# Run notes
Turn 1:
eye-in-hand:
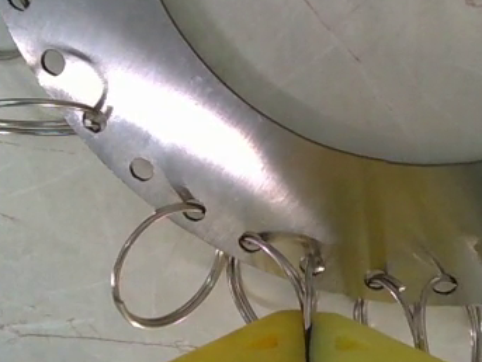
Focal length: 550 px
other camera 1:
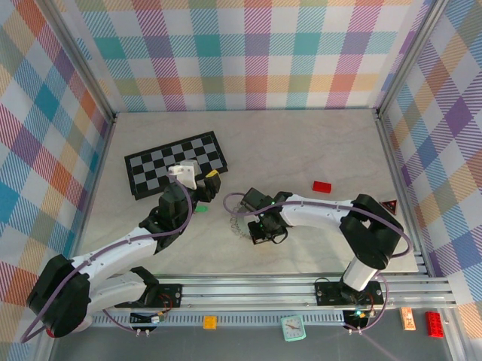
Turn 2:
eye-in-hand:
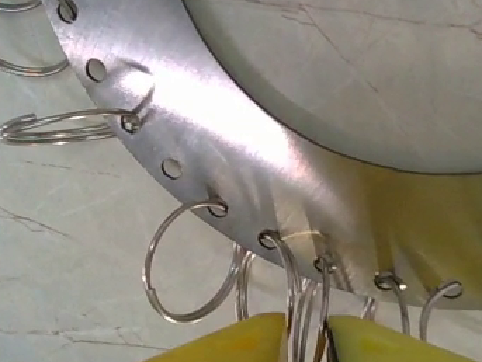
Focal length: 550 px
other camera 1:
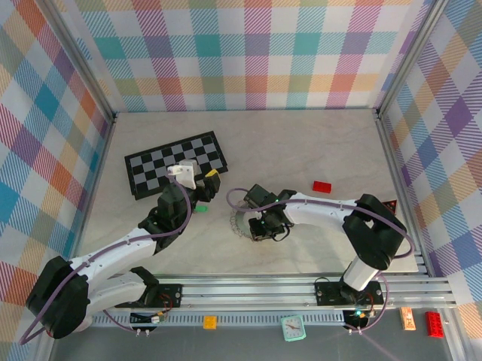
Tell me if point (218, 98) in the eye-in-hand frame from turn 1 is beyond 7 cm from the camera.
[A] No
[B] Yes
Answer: [B]
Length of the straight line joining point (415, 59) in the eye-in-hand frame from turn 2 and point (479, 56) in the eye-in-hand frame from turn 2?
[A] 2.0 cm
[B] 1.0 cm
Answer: [B]
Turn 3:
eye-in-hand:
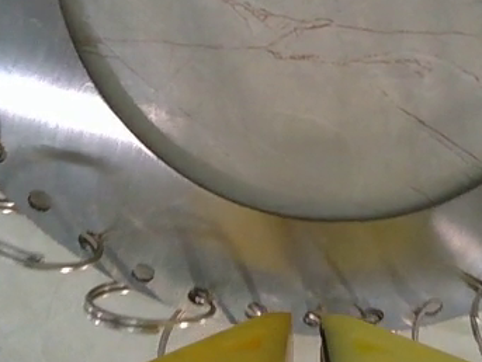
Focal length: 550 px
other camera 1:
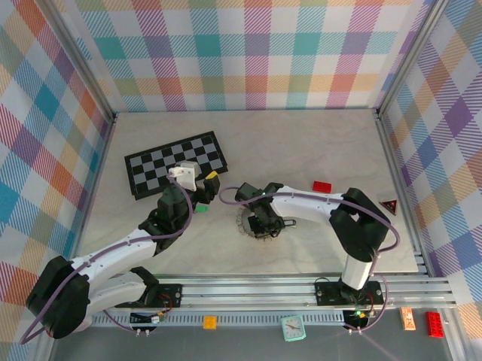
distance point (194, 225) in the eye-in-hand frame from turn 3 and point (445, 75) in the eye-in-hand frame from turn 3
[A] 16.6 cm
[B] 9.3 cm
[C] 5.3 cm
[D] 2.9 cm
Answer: [C]
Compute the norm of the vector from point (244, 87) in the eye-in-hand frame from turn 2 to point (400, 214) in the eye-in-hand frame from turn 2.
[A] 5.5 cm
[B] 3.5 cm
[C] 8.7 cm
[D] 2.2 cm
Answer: [B]
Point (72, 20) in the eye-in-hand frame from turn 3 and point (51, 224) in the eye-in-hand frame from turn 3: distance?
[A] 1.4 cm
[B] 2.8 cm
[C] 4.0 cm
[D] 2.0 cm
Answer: [C]
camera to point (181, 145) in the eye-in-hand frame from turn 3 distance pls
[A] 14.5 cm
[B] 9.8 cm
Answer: [B]
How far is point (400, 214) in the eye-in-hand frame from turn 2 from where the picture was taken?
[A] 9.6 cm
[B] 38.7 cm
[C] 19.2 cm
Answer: [A]
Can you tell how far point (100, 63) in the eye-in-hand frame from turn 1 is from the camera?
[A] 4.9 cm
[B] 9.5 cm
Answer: [B]
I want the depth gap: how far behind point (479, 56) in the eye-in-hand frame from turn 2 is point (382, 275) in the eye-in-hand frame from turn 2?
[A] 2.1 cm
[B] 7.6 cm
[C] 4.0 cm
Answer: [A]
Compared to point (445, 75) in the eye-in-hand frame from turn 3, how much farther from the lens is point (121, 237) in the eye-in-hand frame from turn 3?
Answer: 2.2 cm
